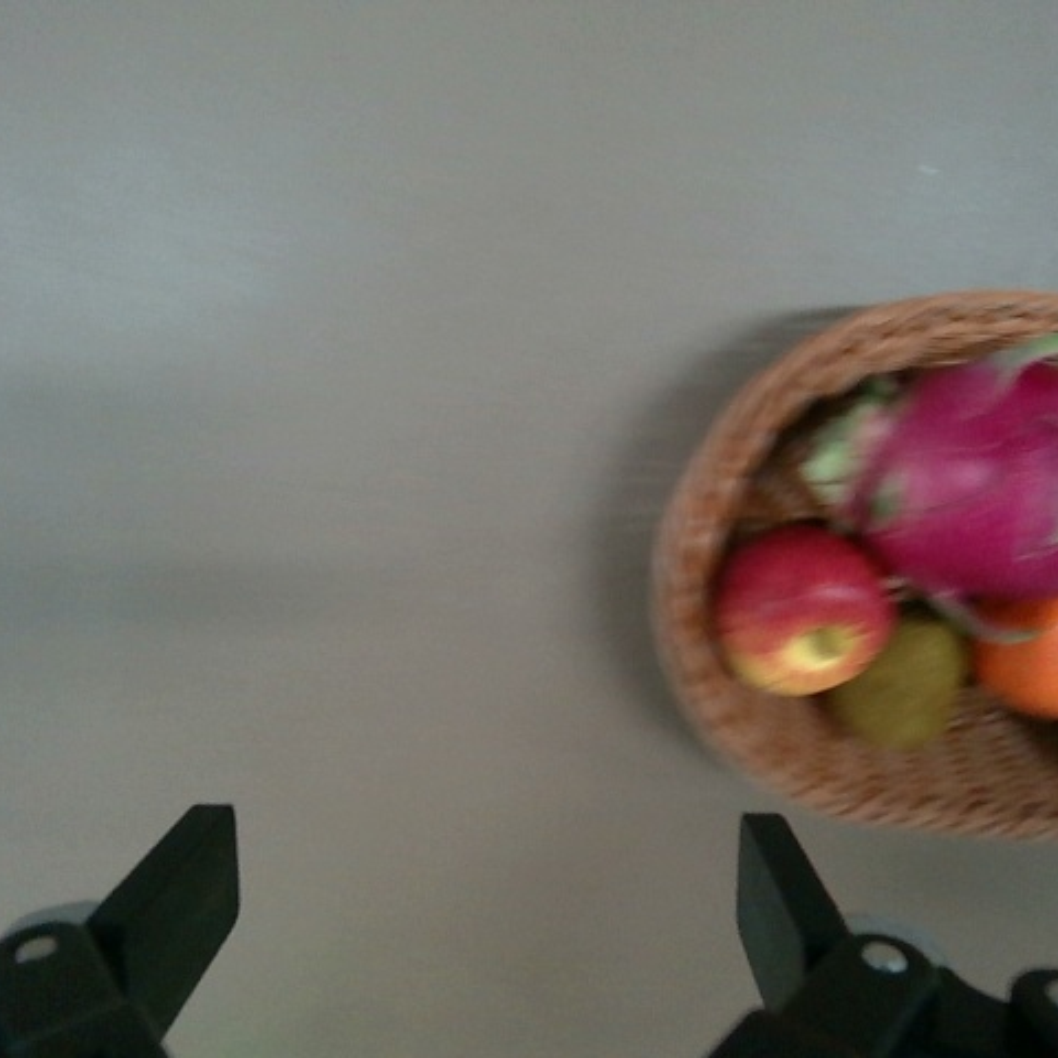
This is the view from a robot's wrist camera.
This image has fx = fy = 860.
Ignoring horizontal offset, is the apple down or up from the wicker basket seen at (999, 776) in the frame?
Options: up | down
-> up
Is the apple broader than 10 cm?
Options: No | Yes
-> No
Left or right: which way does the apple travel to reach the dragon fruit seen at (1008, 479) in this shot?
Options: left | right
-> right
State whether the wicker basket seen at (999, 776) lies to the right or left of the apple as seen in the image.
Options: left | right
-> right
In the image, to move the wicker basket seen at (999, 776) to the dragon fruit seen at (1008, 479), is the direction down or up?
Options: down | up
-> up
